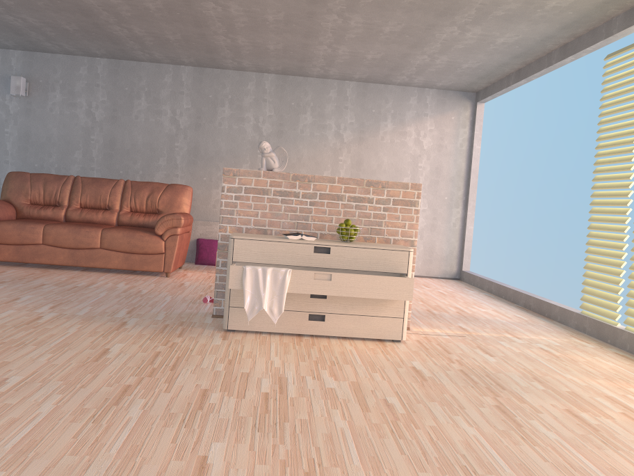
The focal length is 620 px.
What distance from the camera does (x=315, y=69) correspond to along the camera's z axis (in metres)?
7.40

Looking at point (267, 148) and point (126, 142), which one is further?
point (126, 142)

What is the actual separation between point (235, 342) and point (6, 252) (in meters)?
3.57

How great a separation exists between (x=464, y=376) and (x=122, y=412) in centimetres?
178

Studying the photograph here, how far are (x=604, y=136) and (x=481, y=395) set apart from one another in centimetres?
286

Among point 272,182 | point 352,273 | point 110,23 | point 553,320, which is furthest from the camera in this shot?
point 110,23

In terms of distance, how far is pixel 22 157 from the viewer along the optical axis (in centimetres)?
773

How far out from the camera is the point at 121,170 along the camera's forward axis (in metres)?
7.82

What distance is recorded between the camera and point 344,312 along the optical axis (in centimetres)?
395

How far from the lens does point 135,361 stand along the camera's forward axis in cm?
308

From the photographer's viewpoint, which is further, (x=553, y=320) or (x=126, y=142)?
(x=126, y=142)

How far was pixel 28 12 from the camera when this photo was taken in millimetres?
5895

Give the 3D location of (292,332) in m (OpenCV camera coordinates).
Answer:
(-0.16, 0.60, 3.93)

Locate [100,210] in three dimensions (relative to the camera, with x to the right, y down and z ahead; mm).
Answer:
(-2380, -302, 6776)

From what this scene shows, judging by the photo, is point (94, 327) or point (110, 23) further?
point (110, 23)

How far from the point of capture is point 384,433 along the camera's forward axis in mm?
2358

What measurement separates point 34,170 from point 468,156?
5.56 meters

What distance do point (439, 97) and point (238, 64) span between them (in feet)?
8.62

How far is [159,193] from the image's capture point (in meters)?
6.88

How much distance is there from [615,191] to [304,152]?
4161 millimetres

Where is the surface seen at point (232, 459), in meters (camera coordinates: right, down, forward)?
(-0.27, 0.72, 2.01)

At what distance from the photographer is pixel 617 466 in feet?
7.25

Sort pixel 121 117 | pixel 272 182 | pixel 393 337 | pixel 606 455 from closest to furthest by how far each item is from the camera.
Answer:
pixel 606 455, pixel 393 337, pixel 272 182, pixel 121 117
